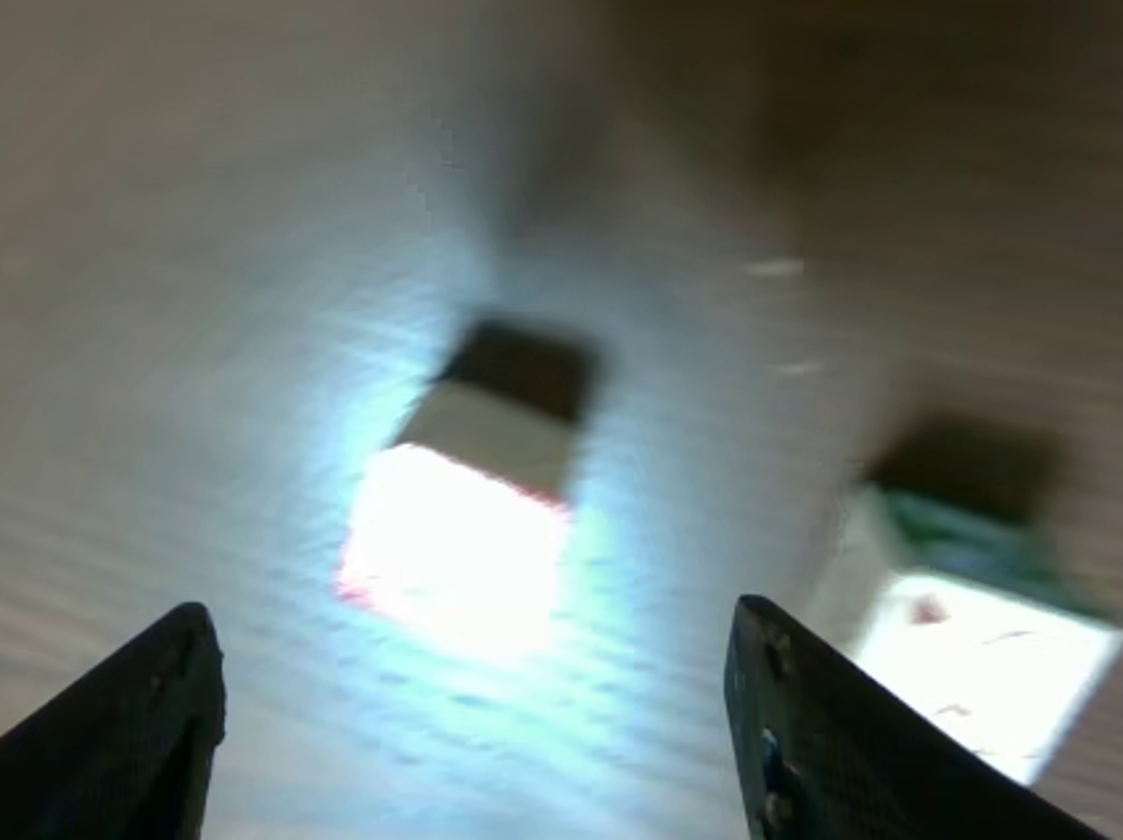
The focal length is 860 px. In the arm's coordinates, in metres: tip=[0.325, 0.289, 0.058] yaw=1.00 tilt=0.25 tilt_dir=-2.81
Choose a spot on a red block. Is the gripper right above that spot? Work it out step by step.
Red block: at (479, 495)
Where the gripper would land: (506, 526)
Offset right in the image ≈ -0.004 m
Offset up in the image ≈ 0.005 m
Image right, in the arm's axes = (cos(yaw), sin(yaw)) = (cos(1.00), sin(1.00)) = (0.540, 0.841)
Image up, in the arm's axes = (-sin(yaw), cos(yaw)) = (-0.841, 0.540)
Move = offset right × image right + offset up × image up = -0.004 × (0.540, 0.841) + 0.005 × (-0.841, 0.540) = (-0.006, -0.001) m
New position = tip + move = (0.325, 0.289) + (-0.006, -0.001) = (0.319, 0.288) m
Distance to move = √((-0.006)² + (-0.001)²) = 0.006 m
Lined up (within 0.02 m)? 0.006 < 0.02, so yes
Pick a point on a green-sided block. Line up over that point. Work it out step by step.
Green-sided block: at (968, 608)
Where the gripper would land: (506, 526)
Offset right in the image ≈ 0.065 m
Offset up in the image ≈ -0.006 m
Image right, in the arm's axes = (cos(yaw), sin(yaw)) = (cos(1.00), sin(1.00)) = (0.540, 0.841)
Image up, in the arm's axes = (-sin(yaw), cos(yaw)) = (-0.841, 0.540)
Move = offset right × image right + offset up × image up = 0.065 × (0.540, 0.841) + (-0.006) × (-0.841, 0.540) = (0.040, 0.051) m
New position = tip + move = (0.325, 0.289) + (0.040, 0.051) = (0.365, 0.340) m
Distance to move = √(0.040² + 0.051²) = 0.065 m
Lined up before the move (within 0.02 m)? 0.065 ≥ 0.02, so no
